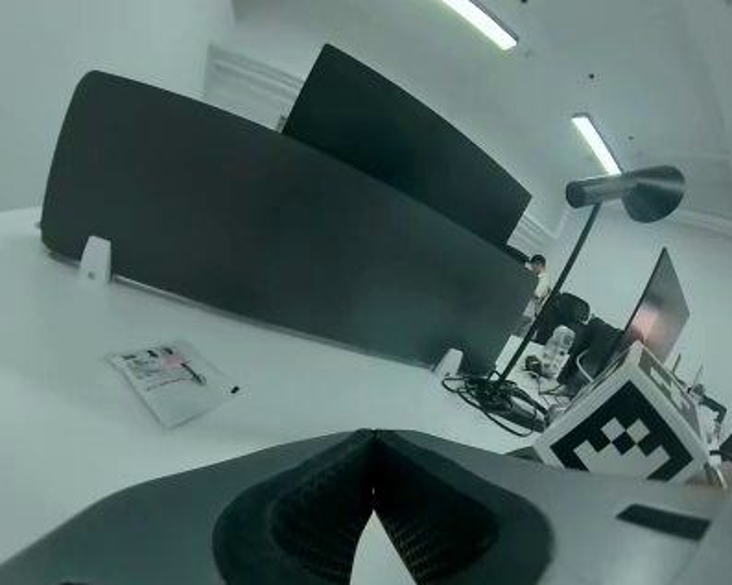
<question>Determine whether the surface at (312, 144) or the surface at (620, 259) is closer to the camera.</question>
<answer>the surface at (312, 144)</answer>
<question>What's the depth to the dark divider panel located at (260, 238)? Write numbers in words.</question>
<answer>three hundred forty-one millimetres</answer>
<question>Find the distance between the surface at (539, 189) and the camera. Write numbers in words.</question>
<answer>three thousand six hundred fifty-seven millimetres</answer>
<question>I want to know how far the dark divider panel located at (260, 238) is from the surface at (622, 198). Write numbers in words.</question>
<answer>six hundred sixty-five millimetres</answer>
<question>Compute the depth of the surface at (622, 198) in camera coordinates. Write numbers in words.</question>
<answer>four hundred twenty-two millimetres</answer>
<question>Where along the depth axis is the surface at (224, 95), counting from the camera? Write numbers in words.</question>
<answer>two thousand five hundred ninety-three millimetres</answer>
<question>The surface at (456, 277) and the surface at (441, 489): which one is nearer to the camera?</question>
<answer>the surface at (441, 489)</answer>
